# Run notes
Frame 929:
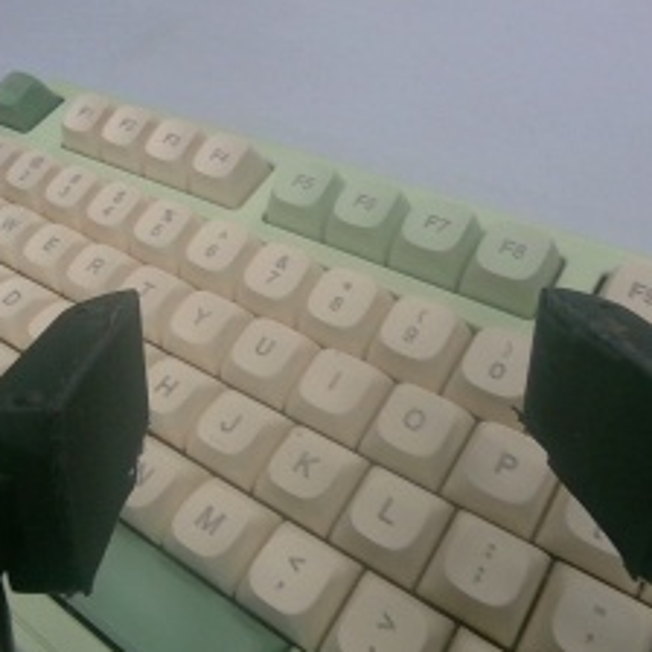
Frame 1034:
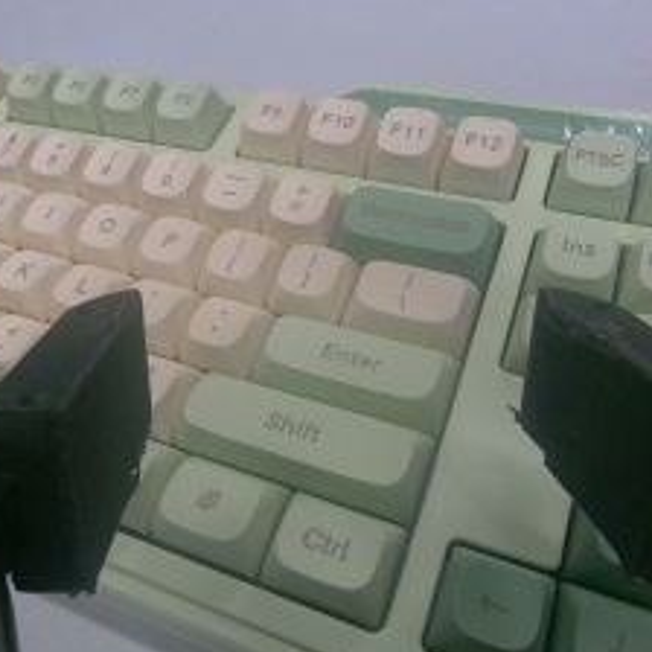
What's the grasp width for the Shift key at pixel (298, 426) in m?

0.016

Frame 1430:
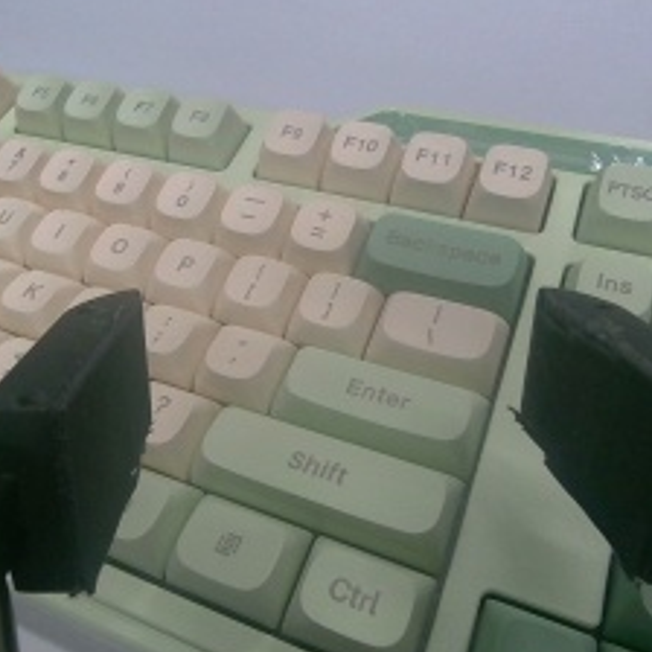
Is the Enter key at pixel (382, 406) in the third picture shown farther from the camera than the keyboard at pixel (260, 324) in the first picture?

No

